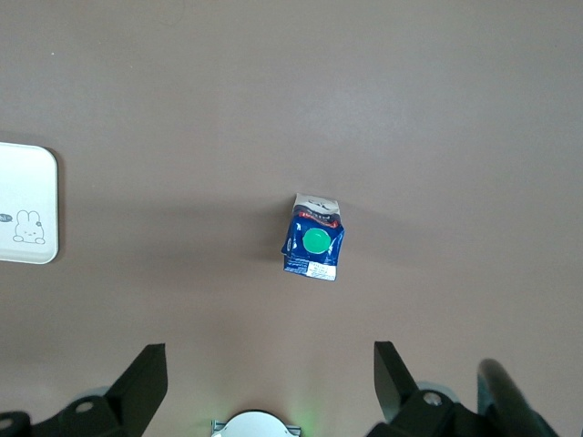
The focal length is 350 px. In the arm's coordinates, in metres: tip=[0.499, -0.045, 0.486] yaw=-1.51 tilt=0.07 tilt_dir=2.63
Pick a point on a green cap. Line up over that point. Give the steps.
Green cap: at (316, 238)
Spot straight below the gripper: (292, 224)
Gap right in the image ≈ 0.031 m
Gap up in the image ≈ -0.015 m
Image right, in the arm's axes = (cos(yaw), sin(yaw)) = (cos(-1.51), sin(-1.51)) = (0.061, -0.998)
Image up, in the arm's axes = (-sin(yaw), cos(yaw)) = (0.998, 0.061)
Move = gap right × image right + gap up × image up = 0.031 × (0.061, -0.998) + (-0.015) × (0.998, 0.061) = (-0.013, -0.032) m
Goal = tip + move = (0.499, -0.045) + (-0.013, -0.032) = (0.486, -0.077) m
Distance to move = √((-0.013)² + (-0.032)²) = 0.035 m
Lined up to begin with (within 0.02 m)? 0.035 ≥ 0.02, so no
